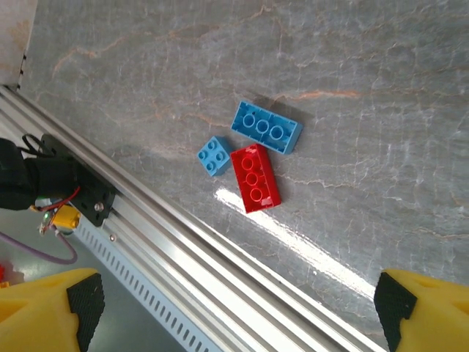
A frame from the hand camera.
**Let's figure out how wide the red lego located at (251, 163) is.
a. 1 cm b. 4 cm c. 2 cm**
b

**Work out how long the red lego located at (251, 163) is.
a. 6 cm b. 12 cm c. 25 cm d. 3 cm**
a

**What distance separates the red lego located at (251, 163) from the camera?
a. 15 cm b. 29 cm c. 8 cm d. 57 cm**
b

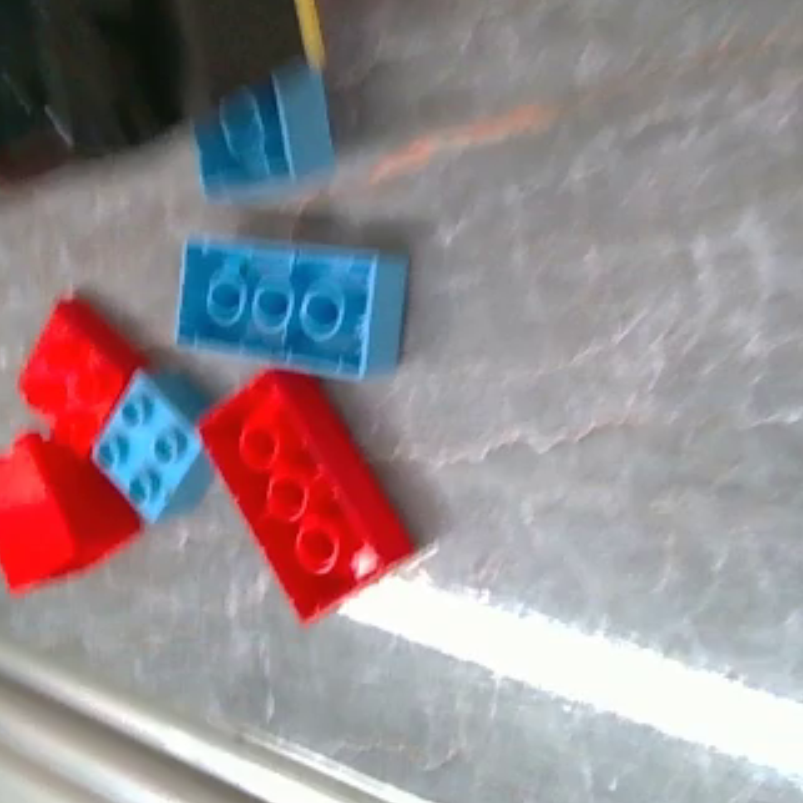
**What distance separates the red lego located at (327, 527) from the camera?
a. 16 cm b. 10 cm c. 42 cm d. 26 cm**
d

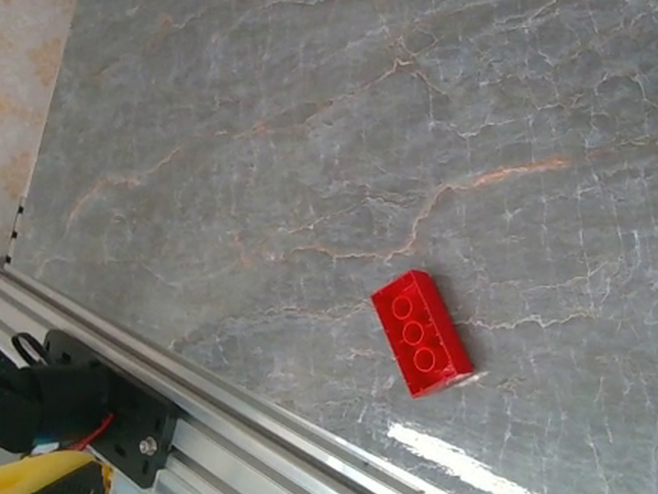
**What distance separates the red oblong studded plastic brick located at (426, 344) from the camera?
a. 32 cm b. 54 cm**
a

